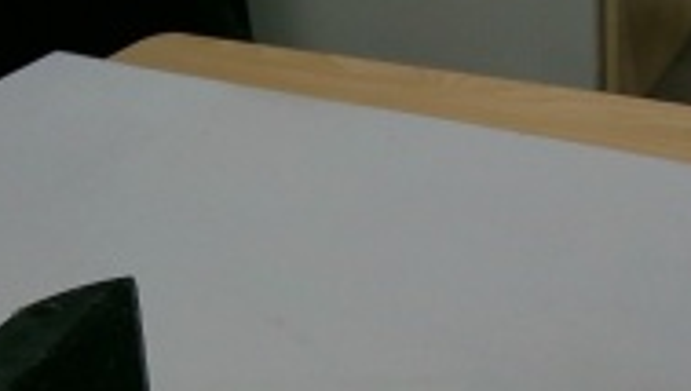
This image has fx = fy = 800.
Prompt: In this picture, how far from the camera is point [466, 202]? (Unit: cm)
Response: Approx. 38 cm

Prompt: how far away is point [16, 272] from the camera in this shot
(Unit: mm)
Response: Approx. 398 mm

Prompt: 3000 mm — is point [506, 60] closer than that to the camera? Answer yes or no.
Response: Yes

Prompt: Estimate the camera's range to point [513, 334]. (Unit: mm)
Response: Approx. 296 mm

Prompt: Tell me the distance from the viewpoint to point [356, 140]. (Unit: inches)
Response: Approx. 18 in

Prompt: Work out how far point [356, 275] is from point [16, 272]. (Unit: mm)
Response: Approx. 169 mm

